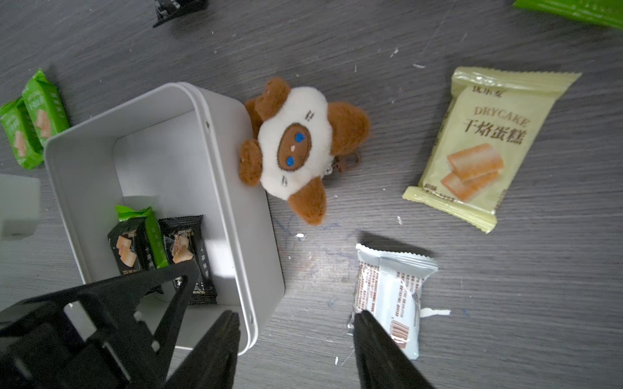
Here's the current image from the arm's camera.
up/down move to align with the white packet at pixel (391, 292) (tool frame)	4.2 centimeters down.
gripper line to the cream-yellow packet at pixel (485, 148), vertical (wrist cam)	5.4 centimeters up.
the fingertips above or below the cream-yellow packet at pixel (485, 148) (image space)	Below.
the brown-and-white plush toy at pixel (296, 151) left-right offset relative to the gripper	0.6 centimeters to the left.
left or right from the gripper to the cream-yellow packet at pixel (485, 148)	Right.
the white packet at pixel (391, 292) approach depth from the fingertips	5.1 centimeters.
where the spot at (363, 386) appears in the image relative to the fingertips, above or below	Below.
